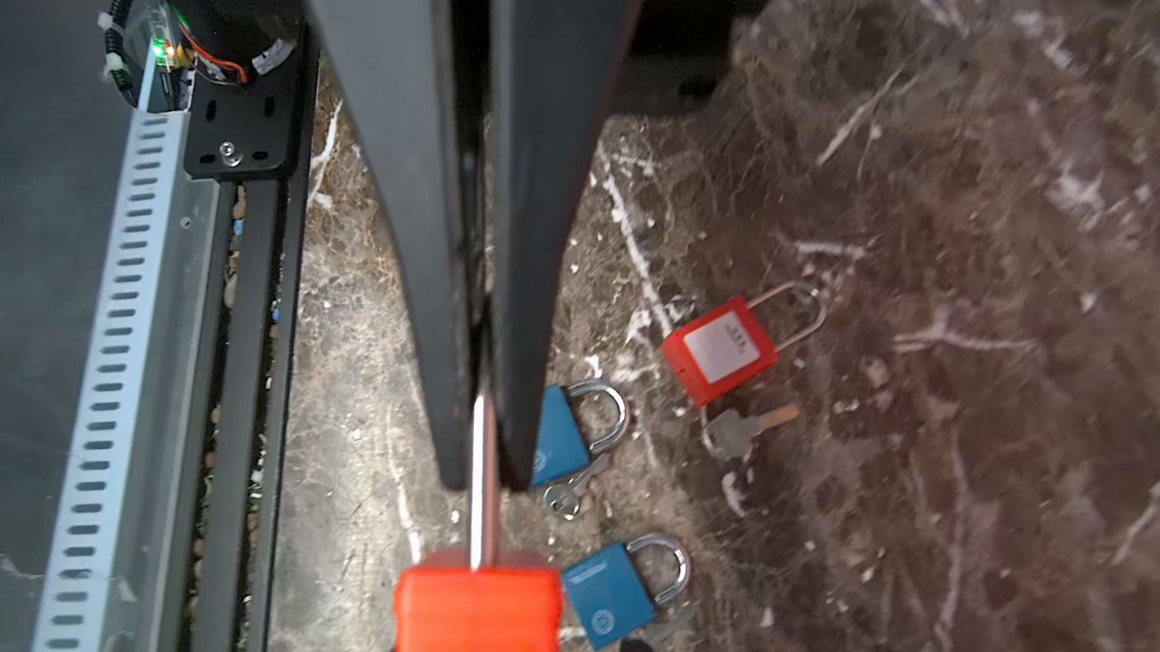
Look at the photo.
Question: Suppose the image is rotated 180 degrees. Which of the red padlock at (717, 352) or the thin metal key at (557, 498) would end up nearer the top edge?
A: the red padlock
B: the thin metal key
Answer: B

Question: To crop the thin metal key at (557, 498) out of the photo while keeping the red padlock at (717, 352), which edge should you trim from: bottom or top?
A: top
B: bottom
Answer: B

